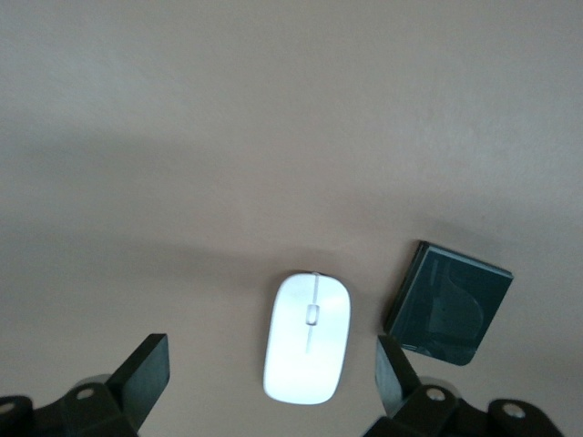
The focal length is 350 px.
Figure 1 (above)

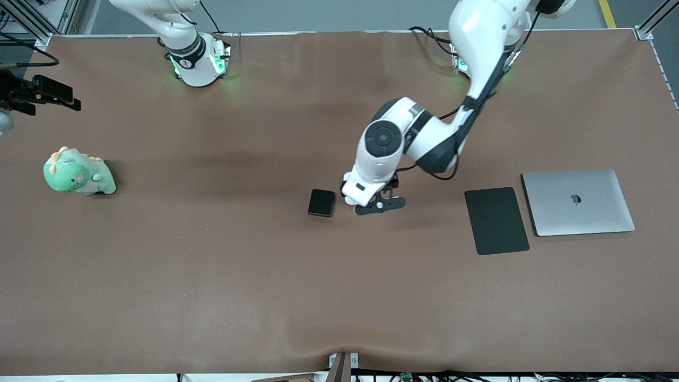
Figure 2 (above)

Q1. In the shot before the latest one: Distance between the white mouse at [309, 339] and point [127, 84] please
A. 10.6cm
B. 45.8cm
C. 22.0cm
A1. C

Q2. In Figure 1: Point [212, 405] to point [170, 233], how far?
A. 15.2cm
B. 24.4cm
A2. A

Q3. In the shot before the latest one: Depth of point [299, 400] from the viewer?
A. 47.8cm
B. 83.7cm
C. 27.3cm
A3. C

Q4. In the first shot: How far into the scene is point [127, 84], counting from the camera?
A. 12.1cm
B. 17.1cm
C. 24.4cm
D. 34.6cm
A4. C

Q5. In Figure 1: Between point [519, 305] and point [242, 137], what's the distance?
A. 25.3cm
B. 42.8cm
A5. A

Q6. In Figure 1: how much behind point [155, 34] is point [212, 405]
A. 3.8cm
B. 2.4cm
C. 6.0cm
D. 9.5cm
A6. C

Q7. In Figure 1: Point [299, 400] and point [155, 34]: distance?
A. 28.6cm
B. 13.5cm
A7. A

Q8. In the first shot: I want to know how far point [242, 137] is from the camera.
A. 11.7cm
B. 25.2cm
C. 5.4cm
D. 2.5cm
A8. B

